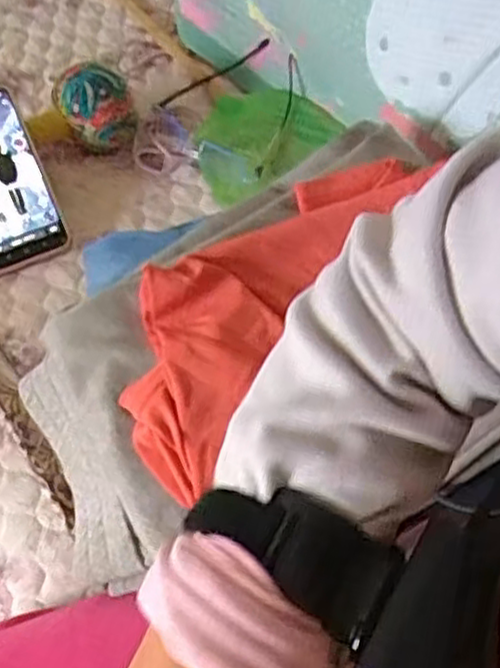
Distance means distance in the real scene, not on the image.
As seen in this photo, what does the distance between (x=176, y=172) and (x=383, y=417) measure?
505 millimetres

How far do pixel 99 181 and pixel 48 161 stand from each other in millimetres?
54

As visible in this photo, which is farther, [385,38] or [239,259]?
[385,38]

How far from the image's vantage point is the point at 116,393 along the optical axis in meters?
0.451

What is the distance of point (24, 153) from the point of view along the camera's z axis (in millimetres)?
657

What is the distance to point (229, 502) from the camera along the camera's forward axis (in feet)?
0.883

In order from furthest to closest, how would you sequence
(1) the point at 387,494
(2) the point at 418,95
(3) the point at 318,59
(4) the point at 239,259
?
(3) the point at 318,59 → (2) the point at 418,95 → (4) the point at 239,259 → (1) the point at 387,494

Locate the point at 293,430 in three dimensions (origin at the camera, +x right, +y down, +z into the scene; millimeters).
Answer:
(16, 35, 265)

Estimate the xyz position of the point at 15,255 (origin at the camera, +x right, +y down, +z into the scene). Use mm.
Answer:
(-203, -67, 633)

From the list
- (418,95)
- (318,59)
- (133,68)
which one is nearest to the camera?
(418,95)

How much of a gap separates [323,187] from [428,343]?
26.2 centimetres

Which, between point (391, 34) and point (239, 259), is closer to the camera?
point (239, 259)

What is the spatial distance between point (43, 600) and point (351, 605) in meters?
0.319

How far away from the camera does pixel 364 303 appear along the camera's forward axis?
0.272 m

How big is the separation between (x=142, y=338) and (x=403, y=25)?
1.026 feet

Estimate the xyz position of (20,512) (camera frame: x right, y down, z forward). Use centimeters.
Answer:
(-16.6, 12.9, 51.6)

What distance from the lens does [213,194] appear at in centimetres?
71.2

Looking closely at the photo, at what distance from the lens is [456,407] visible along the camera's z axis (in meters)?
0.275

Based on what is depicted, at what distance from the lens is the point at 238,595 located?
242mm

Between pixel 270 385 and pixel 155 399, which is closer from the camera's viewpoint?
pixel 270 385

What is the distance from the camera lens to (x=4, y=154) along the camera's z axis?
0.658 metres

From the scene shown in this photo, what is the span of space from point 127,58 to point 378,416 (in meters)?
0.674

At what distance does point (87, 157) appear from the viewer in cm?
72.0
